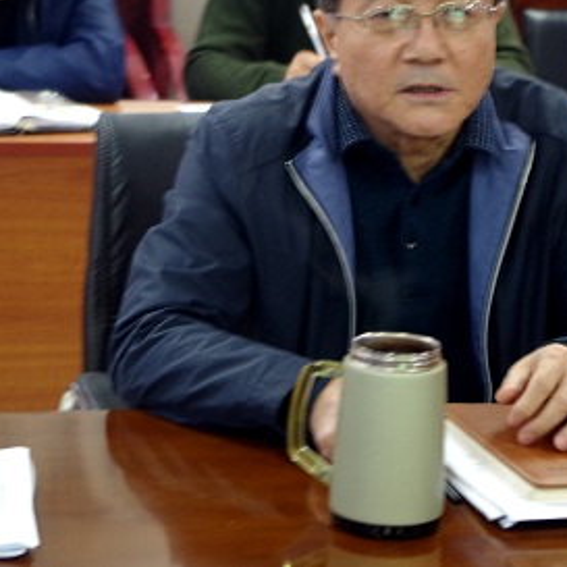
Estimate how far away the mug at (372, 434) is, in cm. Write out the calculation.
Edges: (368, 332), (368, 536)
Actual size ~ 16.6 cm
Size in the image = 536 - 332 = 204 px
Focal length ~ 2610 px
Distance = focal length * actual size / size in the image = 2610 * 16.6 / 204 = 212.4 cm
